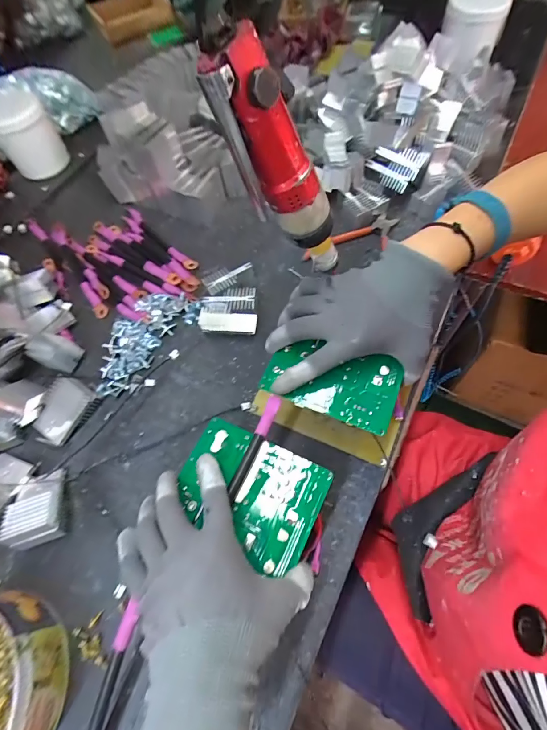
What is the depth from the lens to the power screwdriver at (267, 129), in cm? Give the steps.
Opposite edges: (218, 28), (327, 272)
True span across the line of sight ≈ 19.2 cm
Span in the image = √((327 - 218)² + (272 - 28)²) = 267 px
Focal length ≈ 360 px
Distance from the camera = focal length × true span / span in the image = 360 × 19.2 / 267 = 25.9 cm
